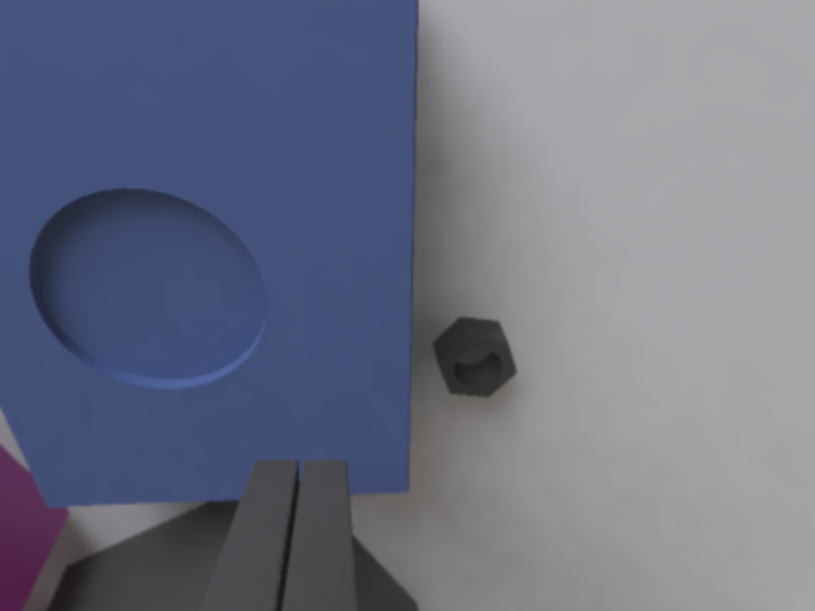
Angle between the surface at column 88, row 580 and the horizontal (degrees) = 90°
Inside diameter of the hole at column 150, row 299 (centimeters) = 4.7 cm
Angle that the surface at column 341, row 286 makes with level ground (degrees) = 0°
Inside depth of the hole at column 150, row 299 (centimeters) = 0.3 cm
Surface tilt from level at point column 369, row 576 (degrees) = 90°
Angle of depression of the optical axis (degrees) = 58°
